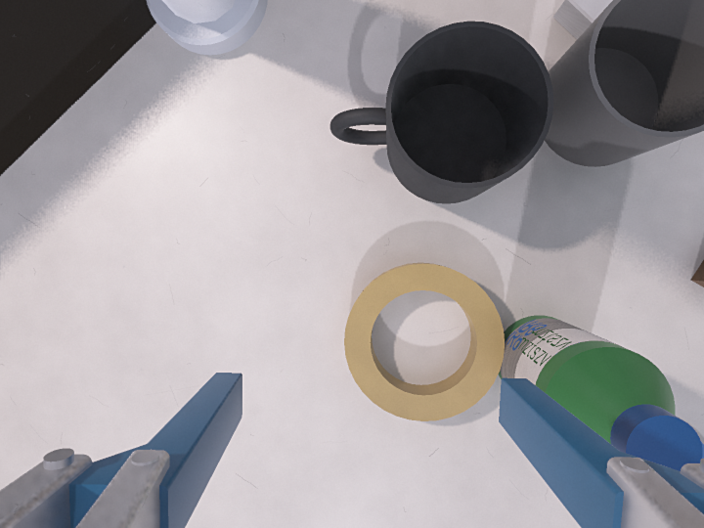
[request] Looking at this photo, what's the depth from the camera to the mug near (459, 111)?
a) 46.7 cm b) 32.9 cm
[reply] b) 32.9 cm
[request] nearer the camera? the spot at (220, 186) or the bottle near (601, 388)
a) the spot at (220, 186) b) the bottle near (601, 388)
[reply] b) the bottle near (601, 388)
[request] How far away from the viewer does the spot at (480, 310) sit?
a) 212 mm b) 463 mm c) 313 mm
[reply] c) 313 mm
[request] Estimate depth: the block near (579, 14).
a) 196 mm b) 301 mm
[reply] b) 301 mm
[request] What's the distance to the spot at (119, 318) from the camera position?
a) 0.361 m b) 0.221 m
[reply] a) 0.361 m
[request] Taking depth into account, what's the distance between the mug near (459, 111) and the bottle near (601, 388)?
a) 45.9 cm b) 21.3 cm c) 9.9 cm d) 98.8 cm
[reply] b) 21.3 cm
